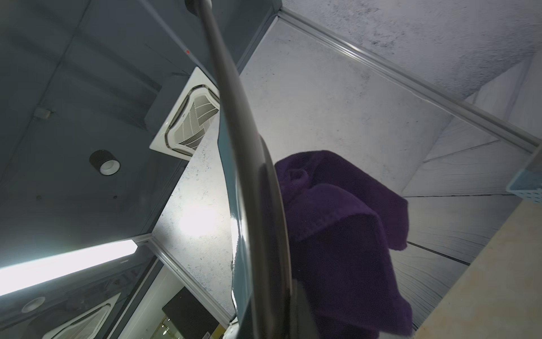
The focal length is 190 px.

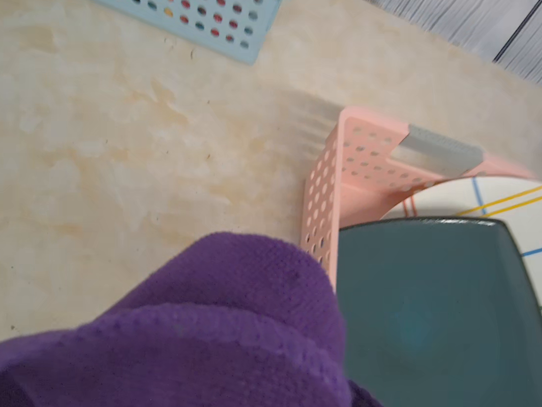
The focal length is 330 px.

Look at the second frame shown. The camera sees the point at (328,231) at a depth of twenty-four centimetres.
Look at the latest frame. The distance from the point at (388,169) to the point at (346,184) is four centimetres.
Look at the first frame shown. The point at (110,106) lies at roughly one hundred sixty-five centimetres from the camera.
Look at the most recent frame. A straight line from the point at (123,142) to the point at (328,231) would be eighteen centimetres long.
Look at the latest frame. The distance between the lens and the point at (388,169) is thirty-two centimetres.
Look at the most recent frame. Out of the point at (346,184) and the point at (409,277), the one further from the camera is the point at (346,184).
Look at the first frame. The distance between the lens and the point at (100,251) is fifty-six centimetres.
